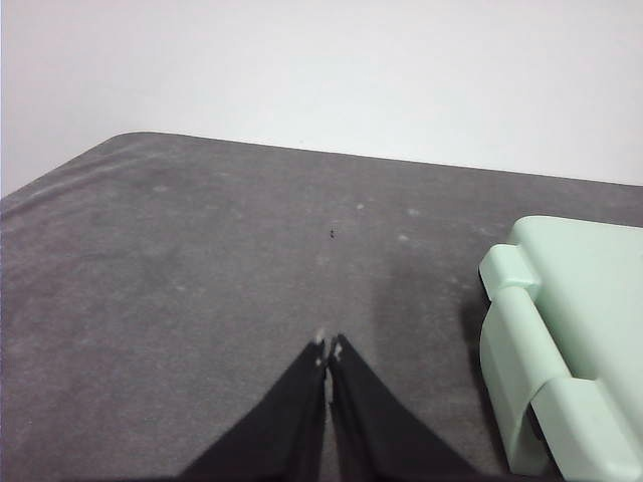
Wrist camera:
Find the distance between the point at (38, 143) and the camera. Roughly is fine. 0.74 m
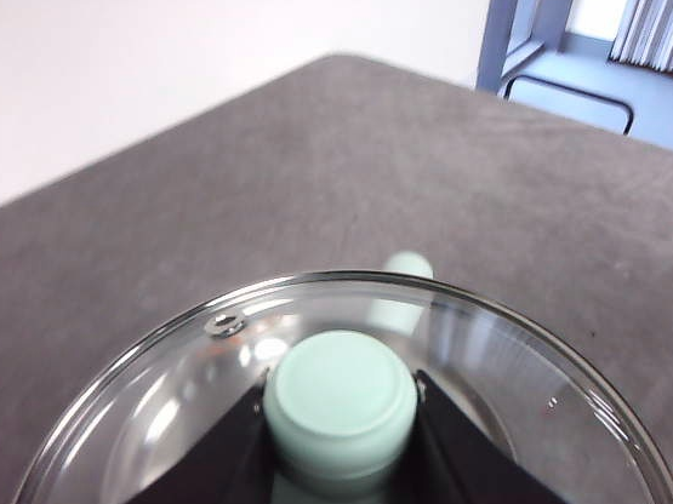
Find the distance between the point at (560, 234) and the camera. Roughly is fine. 0.56 m
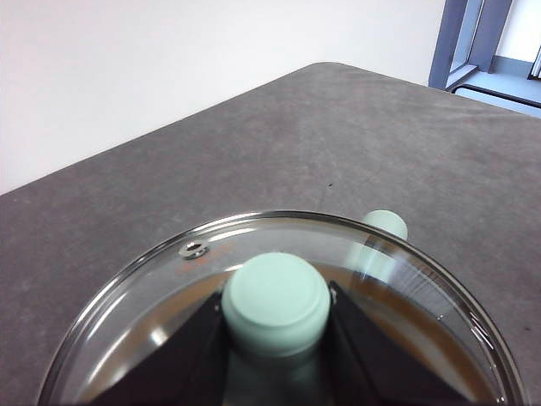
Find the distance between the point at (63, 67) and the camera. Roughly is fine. 0.48 m
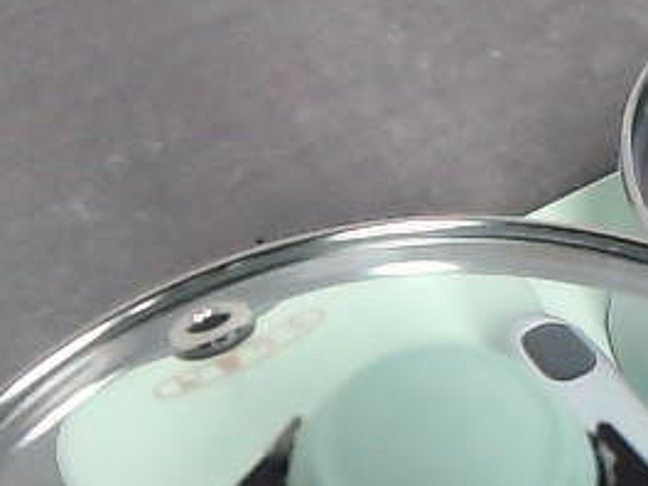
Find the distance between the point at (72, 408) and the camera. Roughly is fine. 0.17 m
